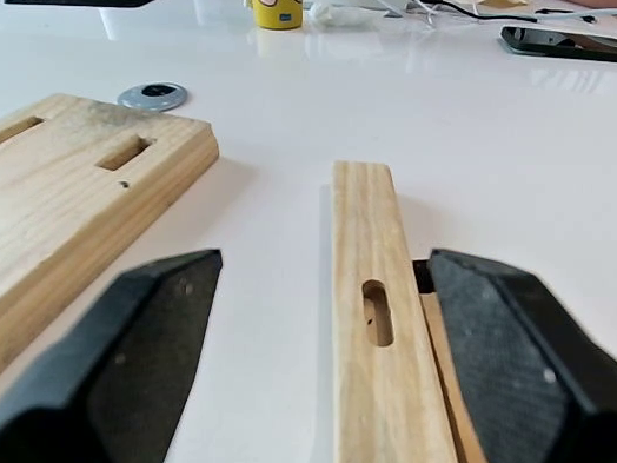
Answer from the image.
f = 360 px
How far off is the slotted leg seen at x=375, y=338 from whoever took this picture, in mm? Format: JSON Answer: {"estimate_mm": 133}
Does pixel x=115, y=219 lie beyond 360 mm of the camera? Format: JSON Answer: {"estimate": false}
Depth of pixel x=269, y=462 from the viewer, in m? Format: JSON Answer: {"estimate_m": 0.116}
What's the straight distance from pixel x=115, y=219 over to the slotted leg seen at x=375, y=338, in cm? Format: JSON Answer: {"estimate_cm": 13.3}
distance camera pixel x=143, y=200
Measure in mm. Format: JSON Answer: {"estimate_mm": 189}
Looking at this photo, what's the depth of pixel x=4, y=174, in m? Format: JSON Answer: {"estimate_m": 0.194}
